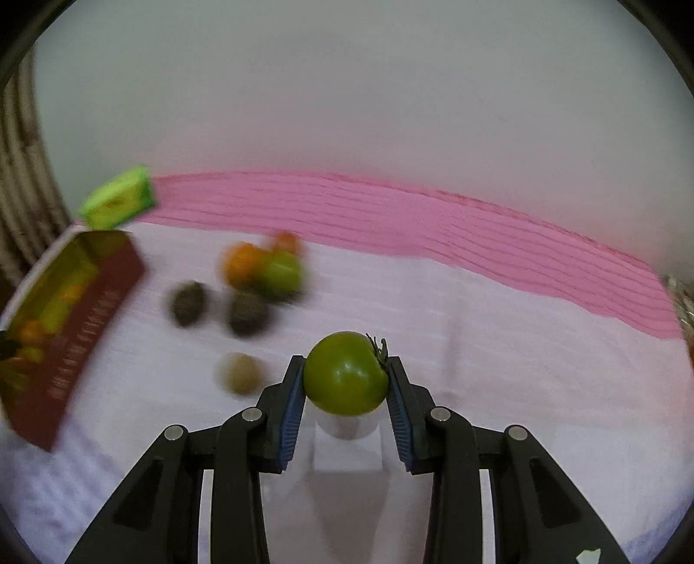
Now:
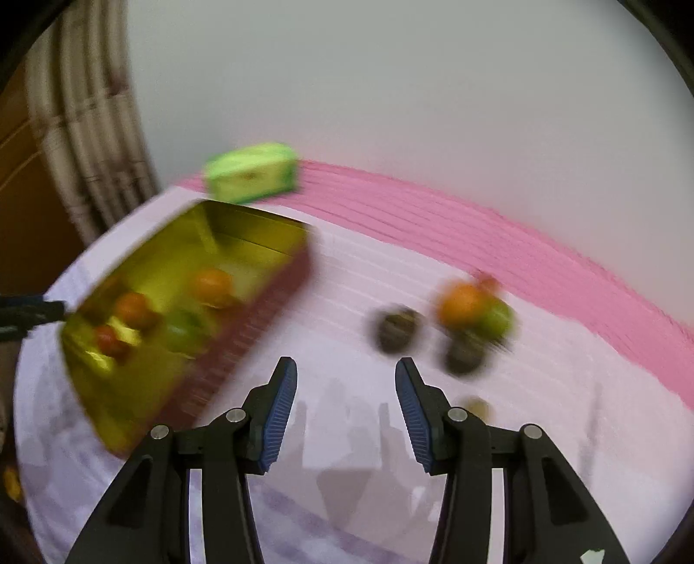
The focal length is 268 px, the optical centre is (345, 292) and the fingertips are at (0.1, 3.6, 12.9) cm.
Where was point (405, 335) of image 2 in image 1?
[196, 306]
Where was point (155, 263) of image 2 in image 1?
[48, 294]
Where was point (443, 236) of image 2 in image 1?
[264, 209]
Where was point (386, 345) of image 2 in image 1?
[182, 319]
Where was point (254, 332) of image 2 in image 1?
[95, 327]
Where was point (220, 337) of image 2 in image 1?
[64, 332]
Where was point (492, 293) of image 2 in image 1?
[283, 248]
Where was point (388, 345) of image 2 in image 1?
[184, 319]
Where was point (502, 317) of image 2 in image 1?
[284, 269]
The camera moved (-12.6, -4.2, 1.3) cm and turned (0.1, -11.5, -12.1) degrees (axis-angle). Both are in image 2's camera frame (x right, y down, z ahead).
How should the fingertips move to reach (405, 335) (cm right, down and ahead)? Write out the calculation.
In image 1: (196, 306)
Lens distortion: too large to triangulate
Depth by eye ≈ 18.2 cm
Right of the camera = (x - centre x) * depth / focal length = (405 - 345) * 18.2 / 268 = 4.1 cm
Down from the camera = (y - centre y) * depth / focal length = (335 - 292) * 18.2 / 268 = 2.9 cm
Offset = (right, down, depth) - fingertips = (4.1, 2.9, 18.2) - (0.1, 3.6, 12.9) = (4.0, -0.7, 5.3) cm
Would the fingertips close on that exact spot? no
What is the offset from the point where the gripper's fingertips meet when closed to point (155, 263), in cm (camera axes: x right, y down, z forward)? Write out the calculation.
In image 1: (48, 294)
Lens distortion: too large to triangulate
Depth by eye ≈ 24.7 cm
Right of the camera ≈ -21.6 cm
Down from the camera ≈ -3.4 cm
Offset = (right, down, depth) - fingertips = (-21.6, -3.4, 24.7) - (0.1, 3.6, 12.9) = (-21.7, -7.0, 11.8) cm
Would the fingertips close on that exact spot? no
